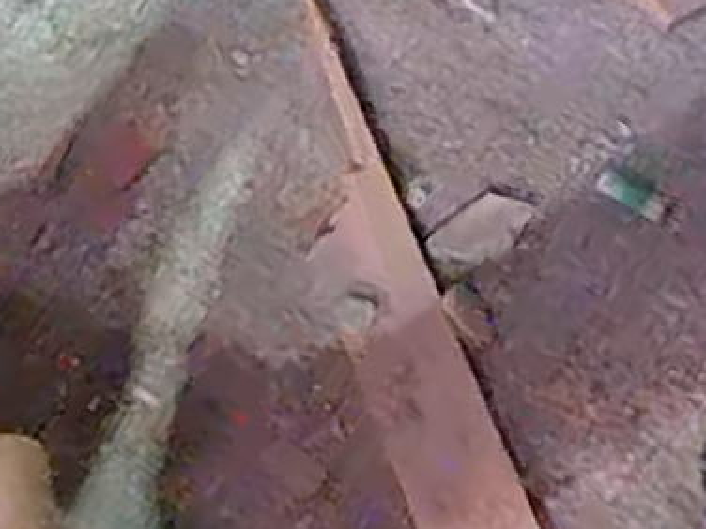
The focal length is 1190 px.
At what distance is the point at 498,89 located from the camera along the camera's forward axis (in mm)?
450

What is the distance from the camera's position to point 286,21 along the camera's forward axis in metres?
0.46

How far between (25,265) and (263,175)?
9.0cm

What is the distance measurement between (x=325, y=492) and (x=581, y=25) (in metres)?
0.21

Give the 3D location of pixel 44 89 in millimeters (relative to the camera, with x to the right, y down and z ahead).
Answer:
(-116, -66, 438)

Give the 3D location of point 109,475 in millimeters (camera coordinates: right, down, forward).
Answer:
(-79, 67, 390)

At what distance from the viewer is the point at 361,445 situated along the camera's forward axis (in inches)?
15.66

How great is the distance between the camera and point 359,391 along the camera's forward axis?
40.3 centimetres

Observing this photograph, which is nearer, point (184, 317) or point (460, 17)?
point (184, 317)

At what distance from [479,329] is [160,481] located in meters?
0.12

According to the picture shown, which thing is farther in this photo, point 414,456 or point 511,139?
point 511,139

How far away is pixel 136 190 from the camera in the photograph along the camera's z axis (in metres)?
0.43

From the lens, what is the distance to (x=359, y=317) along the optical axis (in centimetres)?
40.9

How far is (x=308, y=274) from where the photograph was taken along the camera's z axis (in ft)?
1.36

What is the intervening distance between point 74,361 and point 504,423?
0.478 ft

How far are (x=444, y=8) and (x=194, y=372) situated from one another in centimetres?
17.2

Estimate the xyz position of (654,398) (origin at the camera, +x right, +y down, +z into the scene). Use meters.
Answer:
(0.101, 0.044, 0.415)

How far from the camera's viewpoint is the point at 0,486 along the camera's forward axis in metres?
0.34

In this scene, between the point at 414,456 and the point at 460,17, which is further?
the point at 460,17

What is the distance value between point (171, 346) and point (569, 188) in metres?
0.15

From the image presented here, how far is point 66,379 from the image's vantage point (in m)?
0.40
